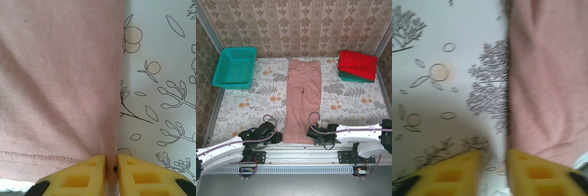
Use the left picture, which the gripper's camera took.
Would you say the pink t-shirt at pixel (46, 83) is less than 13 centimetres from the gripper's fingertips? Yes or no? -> Yes.
